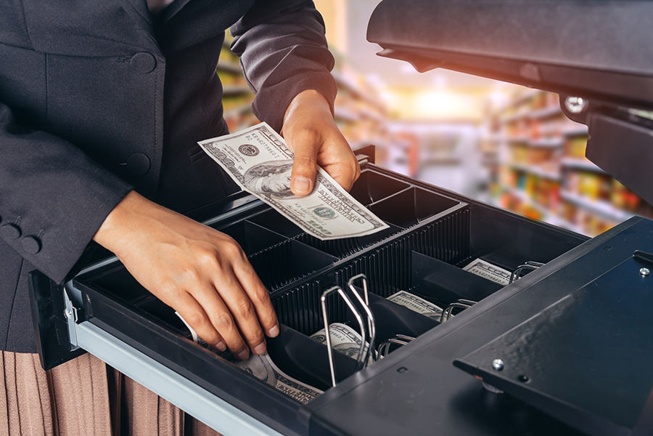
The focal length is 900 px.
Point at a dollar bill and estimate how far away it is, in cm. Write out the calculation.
Pixel: (273, 185)
Edges: (211, 139), (371, 233)
Size in pixels = √((371 - 211)² + (233 - 139)²) = 186 px
Real size ≈ 16.3 cm
Distance = focal length · real size / size in pixels = 900 · 16.3 / 186 = 78.9 cm
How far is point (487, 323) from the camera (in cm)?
57.5
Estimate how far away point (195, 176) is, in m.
0.862
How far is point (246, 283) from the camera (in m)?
0.614
